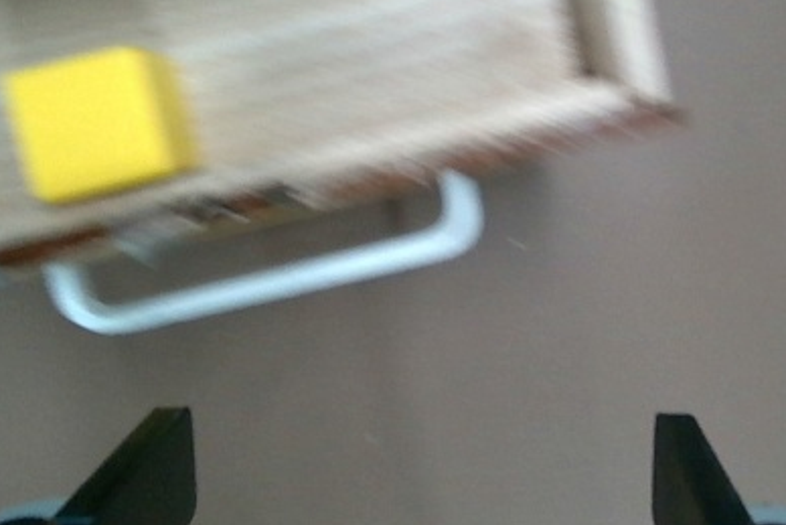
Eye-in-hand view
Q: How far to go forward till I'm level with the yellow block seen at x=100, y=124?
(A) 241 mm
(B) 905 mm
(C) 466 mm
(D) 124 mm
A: D
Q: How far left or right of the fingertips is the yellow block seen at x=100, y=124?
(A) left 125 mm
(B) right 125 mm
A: A
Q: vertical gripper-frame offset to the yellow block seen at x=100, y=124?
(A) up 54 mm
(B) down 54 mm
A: A
